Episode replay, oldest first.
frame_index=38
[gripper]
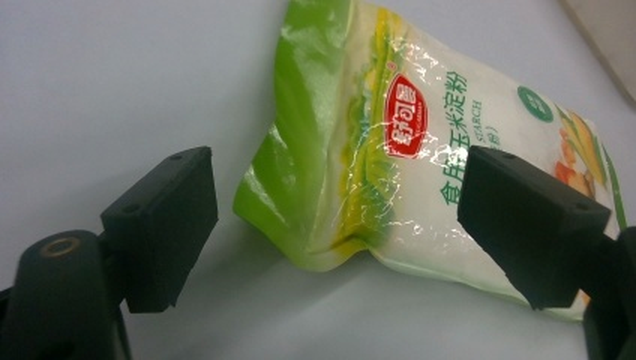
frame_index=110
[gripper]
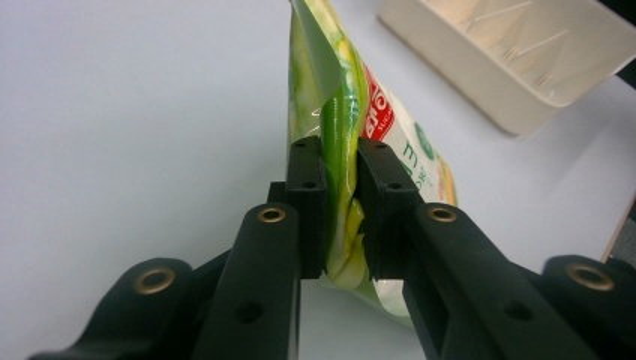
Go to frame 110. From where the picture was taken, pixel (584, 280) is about 6.0cm away.
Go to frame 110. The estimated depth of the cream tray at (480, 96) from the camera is 32.0cm.
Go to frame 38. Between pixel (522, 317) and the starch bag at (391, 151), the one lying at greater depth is pixel (522, 317).
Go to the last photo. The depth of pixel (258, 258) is 6.4cm.
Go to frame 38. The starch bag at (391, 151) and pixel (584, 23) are 26.7cm apart.
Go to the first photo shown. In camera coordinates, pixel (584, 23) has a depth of 27.3cm.
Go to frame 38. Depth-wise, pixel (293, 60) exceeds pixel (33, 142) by 3.4cm.
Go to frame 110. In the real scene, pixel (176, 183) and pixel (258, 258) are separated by 16.1cm, point to point.
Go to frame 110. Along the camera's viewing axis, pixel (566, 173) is 32.4cm out.
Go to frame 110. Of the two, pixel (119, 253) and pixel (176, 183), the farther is pixel (176, 183).
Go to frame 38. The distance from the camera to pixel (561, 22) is 28.2cm.
